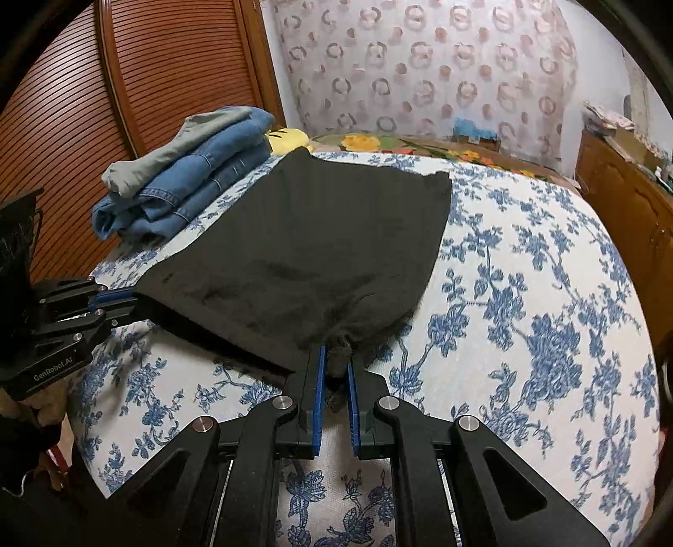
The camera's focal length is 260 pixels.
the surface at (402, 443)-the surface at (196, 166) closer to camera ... surface at (402, 443)
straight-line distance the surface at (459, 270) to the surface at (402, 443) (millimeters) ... 146
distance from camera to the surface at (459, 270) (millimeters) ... 175
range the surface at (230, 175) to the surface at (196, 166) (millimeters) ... 65
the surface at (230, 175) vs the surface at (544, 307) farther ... surface at (230, 175)
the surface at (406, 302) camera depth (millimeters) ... 159
